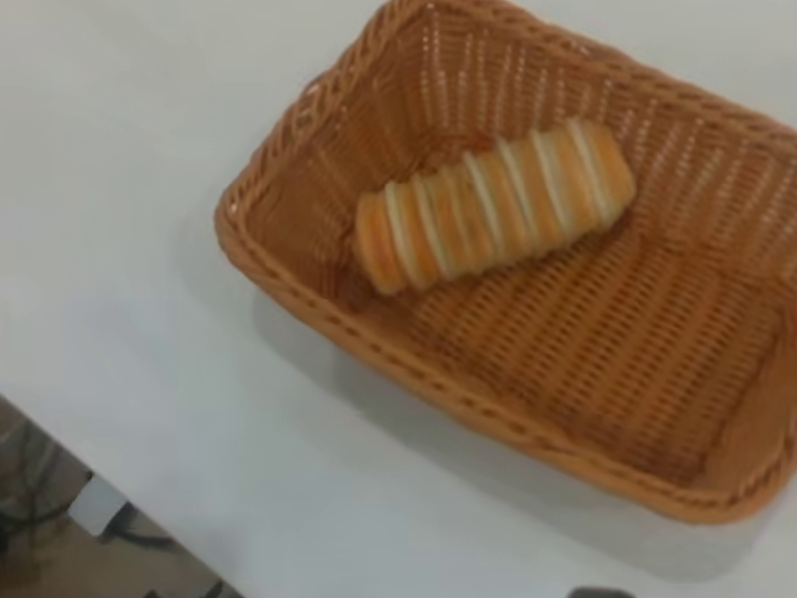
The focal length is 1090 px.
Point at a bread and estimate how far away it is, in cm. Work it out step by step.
Position in the image: (519, 200)
Endpoints: (357, 253), (625, 163)
Apparent size = √((625 - 357)² + (253 - 163)²) = 283 px
Real size ≈ 14.4 cm
Depth = focal length · real size / apparent size = 1090 · 14.4 / 283 = 55.5 cm
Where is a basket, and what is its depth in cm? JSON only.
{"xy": [670, 359], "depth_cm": 55.7}
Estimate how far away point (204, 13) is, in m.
0.692
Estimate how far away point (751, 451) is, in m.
0.472
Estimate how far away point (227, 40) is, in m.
0.681
